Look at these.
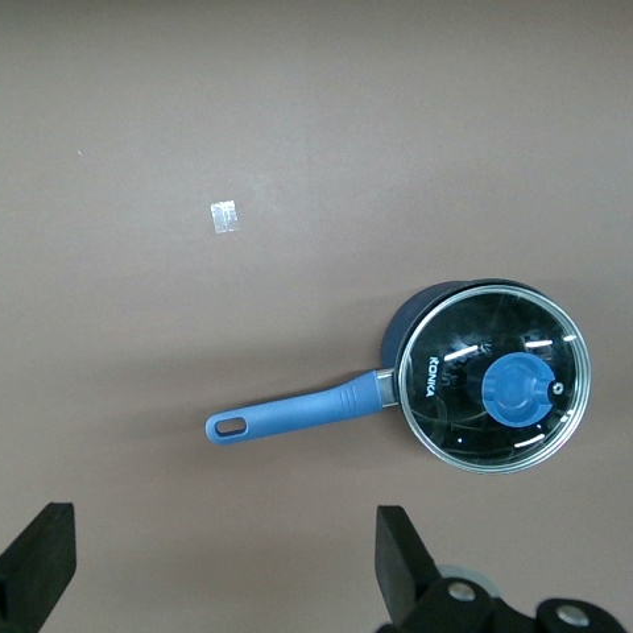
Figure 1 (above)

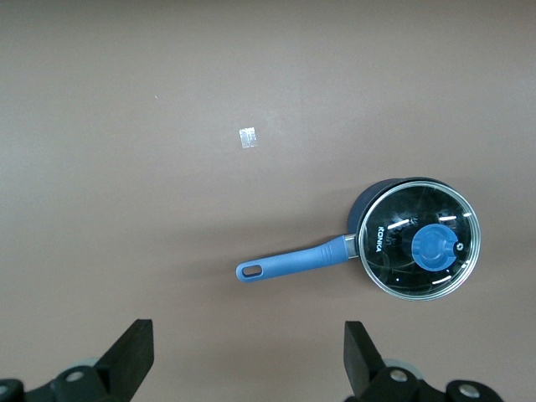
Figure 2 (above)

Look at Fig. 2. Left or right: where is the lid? right
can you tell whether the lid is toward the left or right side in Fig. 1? right
